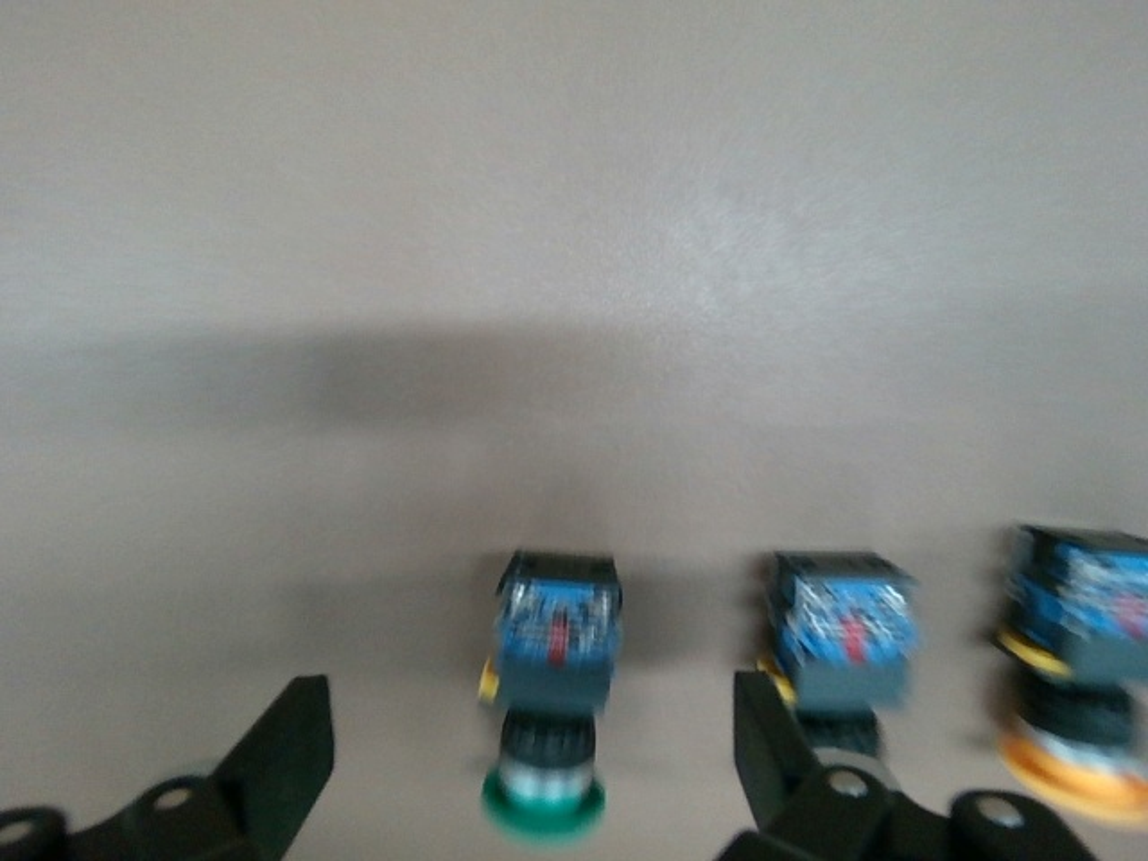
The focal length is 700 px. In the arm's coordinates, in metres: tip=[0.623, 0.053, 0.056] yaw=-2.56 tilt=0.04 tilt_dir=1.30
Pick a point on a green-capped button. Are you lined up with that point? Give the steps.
Green-capped button: pixel (553, 689)
Going straight down, the gripper lands at: (540, 640)
Offset right in the image ≈ 0.004 m
Offset up in the image ≈ -0.014 m
Image right, in the arm's axes = (cos(yaw), sin(yaw)) = (cos(-2.56), sin(-2.56)) = (-0.836, -0.549)
Image up, in the arm's axes = (-sin(yaw), cos(yaw)) = (0.549, -0.836)
Move = offset right · image right + offset up · image up = 0.004 · (-0.836, -0.549) + (-0.014) · (0.549, -0.836) = (-0.011, 0.010) m
Goal = tip + move = (0.623, 0.053) + (-0.011, 0.010) = (0.612, 0.063) m
Length of the move = √((-0.011)² + 0.010²) = 0.015 m
Lined up (within 0.02 m)? 0.015 < 0.02, so yes
